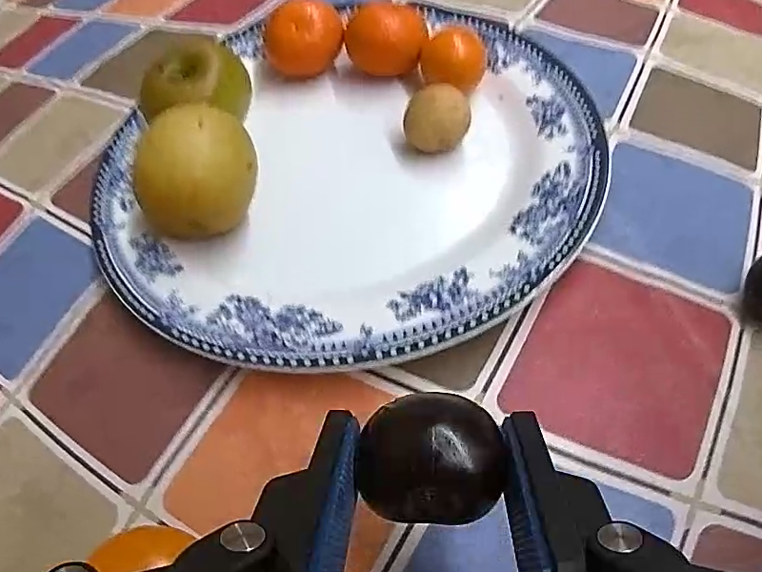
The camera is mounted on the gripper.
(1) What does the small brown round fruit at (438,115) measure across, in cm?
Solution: 2.7
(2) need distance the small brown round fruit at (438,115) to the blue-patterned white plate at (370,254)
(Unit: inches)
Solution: 2.5
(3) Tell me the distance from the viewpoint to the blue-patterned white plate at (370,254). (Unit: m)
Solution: 0.210
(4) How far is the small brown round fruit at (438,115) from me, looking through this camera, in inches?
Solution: 8.9
